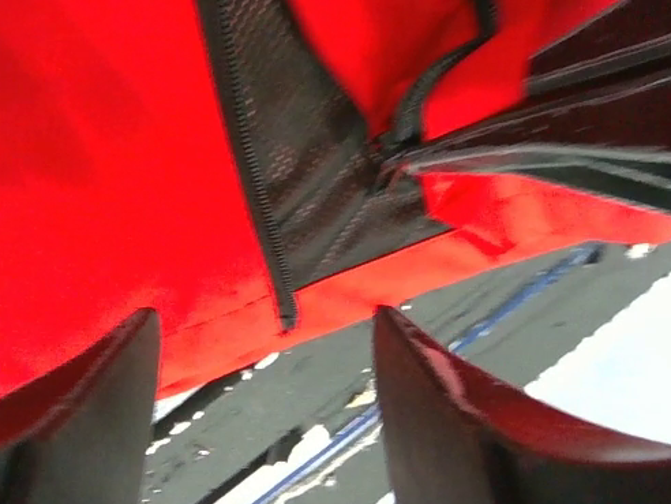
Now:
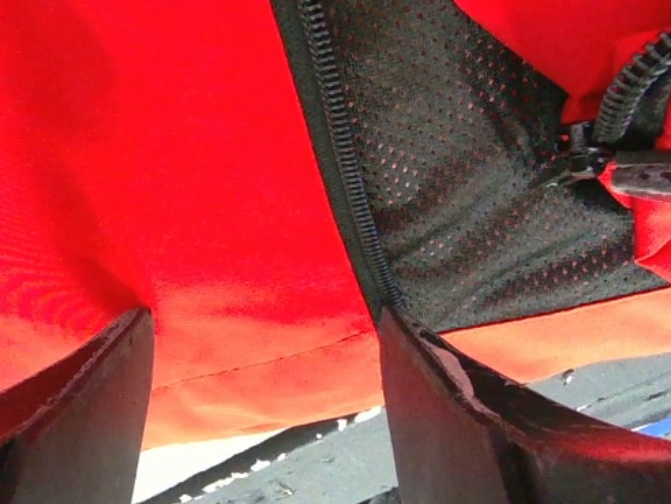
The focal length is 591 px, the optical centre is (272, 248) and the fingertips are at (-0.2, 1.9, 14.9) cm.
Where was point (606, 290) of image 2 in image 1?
[413, 237]
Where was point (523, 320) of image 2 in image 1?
[366, 264]
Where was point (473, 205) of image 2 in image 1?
[325, 182]
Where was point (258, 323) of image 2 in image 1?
[184, 290]
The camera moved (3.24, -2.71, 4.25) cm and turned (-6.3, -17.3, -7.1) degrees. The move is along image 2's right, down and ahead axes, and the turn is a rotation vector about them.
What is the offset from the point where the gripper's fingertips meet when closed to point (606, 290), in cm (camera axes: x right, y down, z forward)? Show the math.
Same point in image 1: (413, 237)
Lens distortion: small
Corrected for the turn = (413, 237) rotated by (6.3, 17.3, 7.1) degrees = (629, 198)
Parallax in y = 198 - 290 = -92 px
Pixels from centre = 198 - 248 = -50 px
Depth = (focal length · move down - pixels from centre · move ahead) / parallax = (591 · (-2.71) - (-50) · 4.25) / (-92) = (-1601.61 - (-212.5)) / (-92) = -1389.11 / (-92) = 15.1 cm
Right of the camera = (x - centre x) · depth / focal length = (606 - 272) · 15.1 / 591 = 8.5 cm
Down from the camera = (y - centre y) · depth / focal length = (290 - 248) · 15.1 / 591 = 1.1 cm
Offset = (right, down, depth) - fingertips = (8.5, 1.1, 15.1) - (-0.2, 1.9, 14.9) = (8.7, -0.8, 0.2) cm
Between the fingers? no
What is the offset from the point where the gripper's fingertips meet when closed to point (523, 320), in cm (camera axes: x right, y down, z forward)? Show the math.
Same point in image 1: (366, 264)
Lens distortion: small
Corrected for the turn = (366, 264) rotated by (6.3, 17.3, 7.1) degrees = (566, 222)
Parallax in y = 222 - 320 = -98 px
Pixels from centre = 222 - 248 = -26 px
Depth = (focal length · move down - pixels from centre · move ahead) / parallax = (591 · (-2.71) - (-26) · 4.25) / (-98) = (-1601.61 - (-110.5)) / (-98) = -1491.11 / (-98) = 15.2 cm
Right of the camera = (x - centre x) · depth / focal length = (523 - 272) · 15.2 / 591 = 6.5 cm
Down from the camera = (y - centre y) · depth / focal length = (320 - 248) · 15.2 / 591 = 1.9 cm
Offset = (right, down, depth) - fingertips = (6.5, 1.9, 15.2) - (-0.2, 1.9, 14.9) = (6.7, 0.0, 0.3) cm
Between the fingers? no
